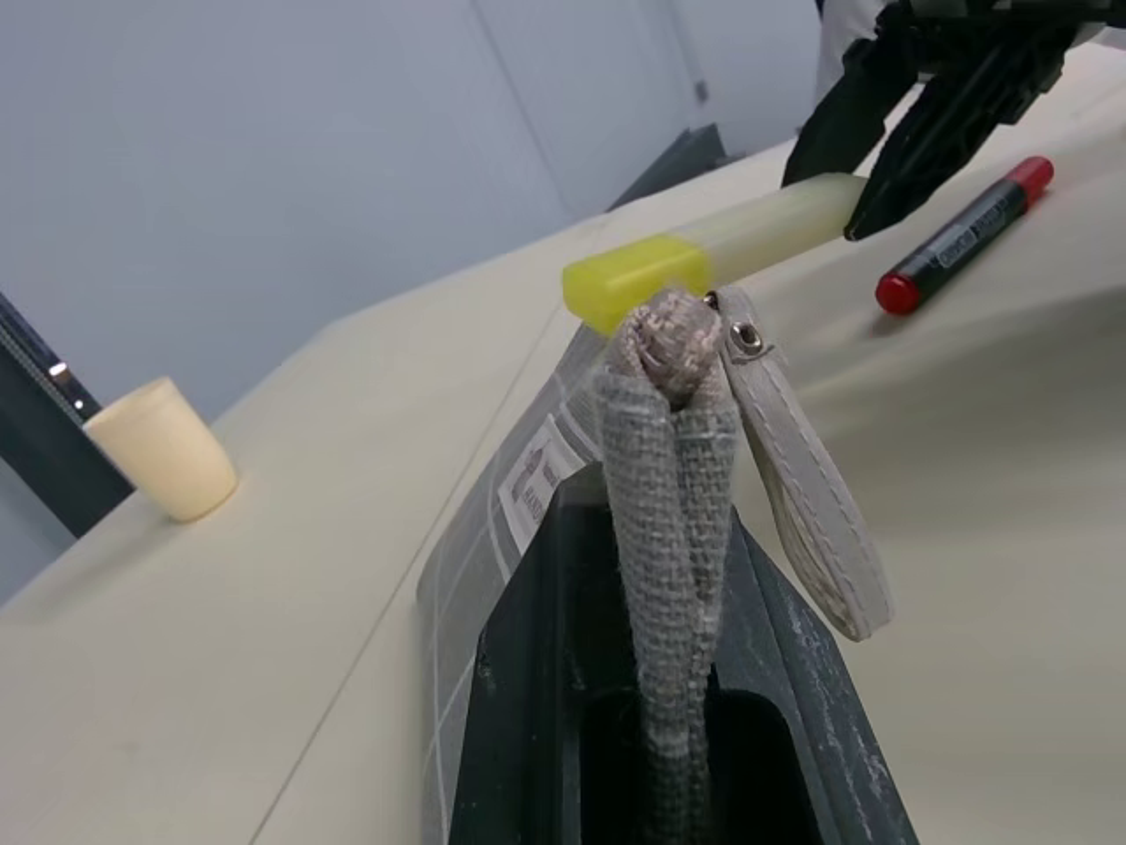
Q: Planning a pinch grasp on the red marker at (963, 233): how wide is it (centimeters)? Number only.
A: 1.9
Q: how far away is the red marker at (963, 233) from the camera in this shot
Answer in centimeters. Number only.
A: 28.9
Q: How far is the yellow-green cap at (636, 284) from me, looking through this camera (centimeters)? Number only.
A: 19.2
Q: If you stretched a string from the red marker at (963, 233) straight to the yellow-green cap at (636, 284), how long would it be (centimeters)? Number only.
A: 18.3
